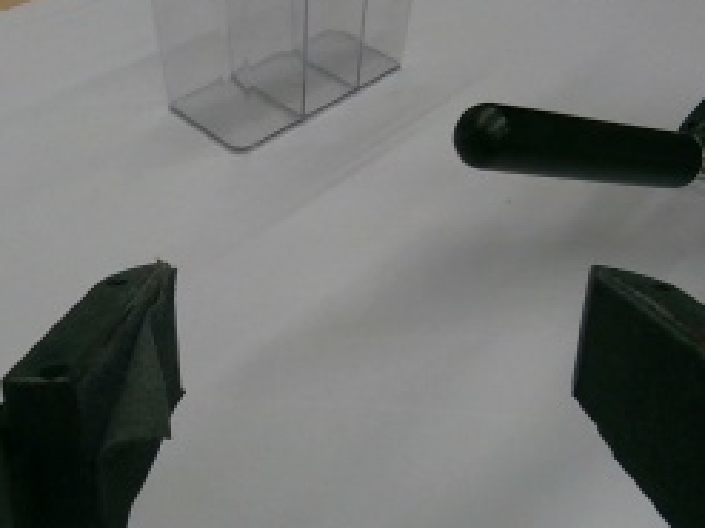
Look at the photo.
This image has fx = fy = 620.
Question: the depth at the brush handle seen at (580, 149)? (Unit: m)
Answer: It's about 0.165 metres away.

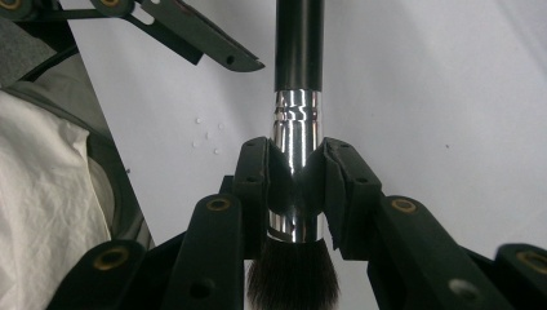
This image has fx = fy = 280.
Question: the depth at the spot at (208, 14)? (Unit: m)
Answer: It's about 0.174 metres away.

